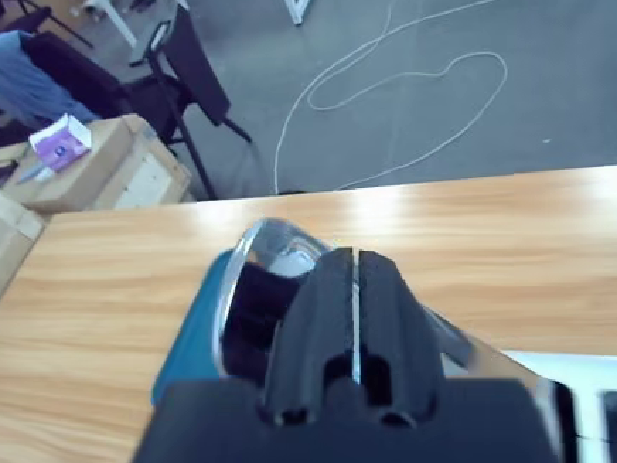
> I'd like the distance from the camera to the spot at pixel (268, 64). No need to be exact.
2.7 m
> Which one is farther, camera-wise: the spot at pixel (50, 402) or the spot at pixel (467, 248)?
the spot at pixel (50, 402)
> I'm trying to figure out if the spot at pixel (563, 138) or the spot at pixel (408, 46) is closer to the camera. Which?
the spot at pixel (563, 138)
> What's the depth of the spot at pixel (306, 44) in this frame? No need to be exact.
2.7 m
